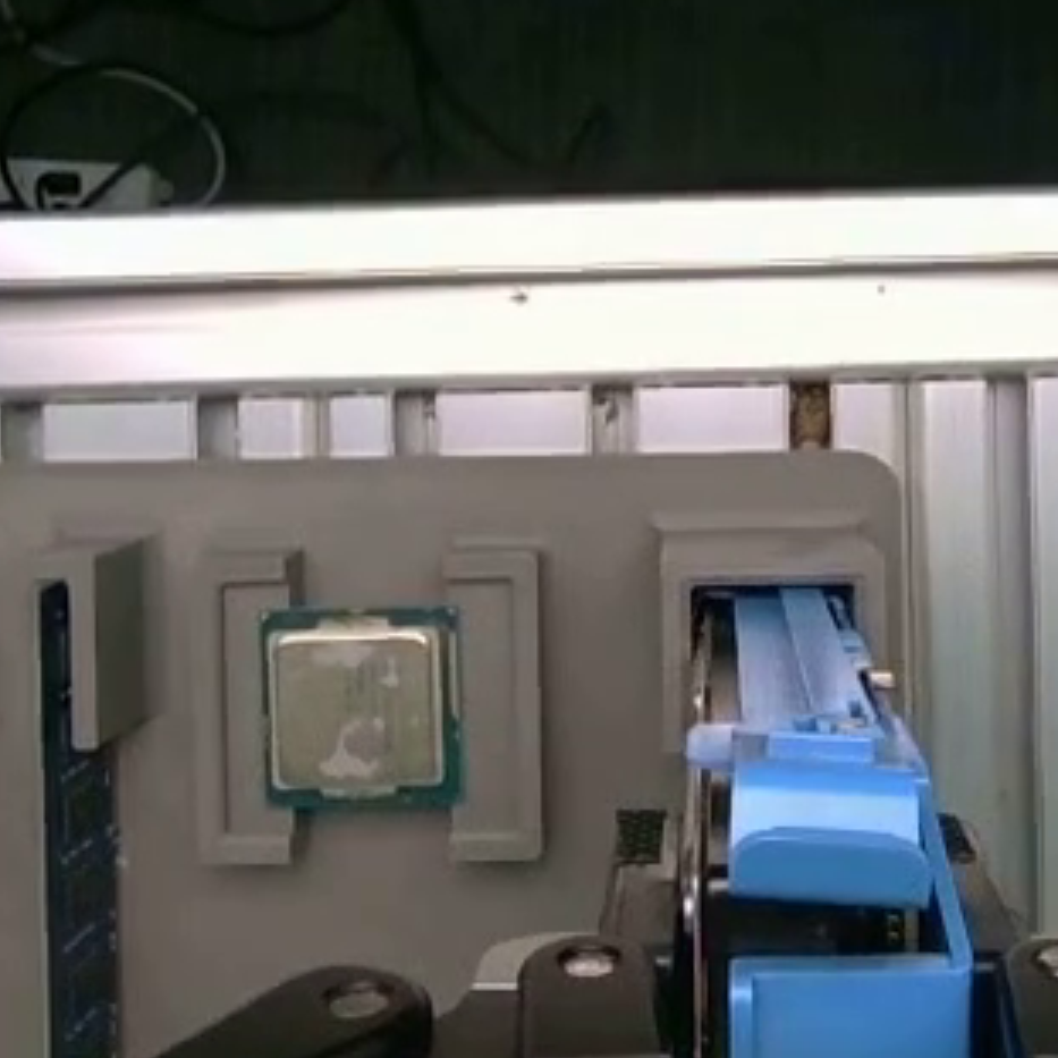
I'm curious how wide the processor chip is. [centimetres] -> roughly 3.7 cm
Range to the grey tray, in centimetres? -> 26.4 cm or so.
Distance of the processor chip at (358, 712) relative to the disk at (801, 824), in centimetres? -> approx 15.4 cm
